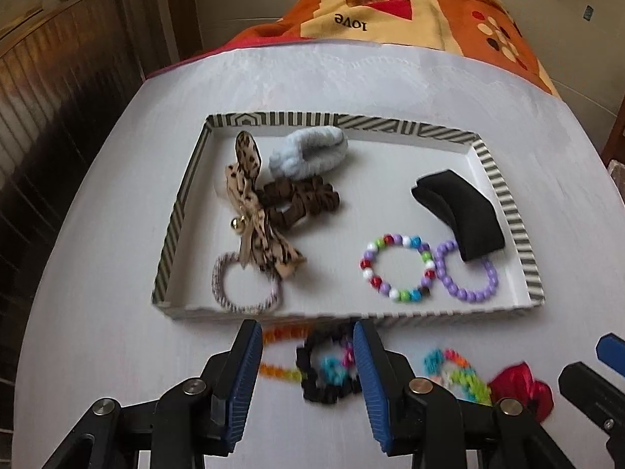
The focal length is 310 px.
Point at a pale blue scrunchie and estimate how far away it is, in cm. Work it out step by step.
Location: (313, 150)
Endpoints: (299, 129), (314, 175)
Size in the image = sqrt((314 - 299)^2 + (175 - 129)^2) = 48 px
Actual size ≈ 4.6 cm
Distance = focal length * actual size / size in the image = 310 * 4.6 / 48 = 29.7 cm
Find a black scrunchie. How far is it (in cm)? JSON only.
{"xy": [327, 395], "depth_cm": 19.6}
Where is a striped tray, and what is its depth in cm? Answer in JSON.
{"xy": [189, 192], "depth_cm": 27.4}
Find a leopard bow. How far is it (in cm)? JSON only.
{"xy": [262, 245], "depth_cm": 25.0}
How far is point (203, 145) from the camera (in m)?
0.306
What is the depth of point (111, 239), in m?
0.267
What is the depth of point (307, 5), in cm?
44.4
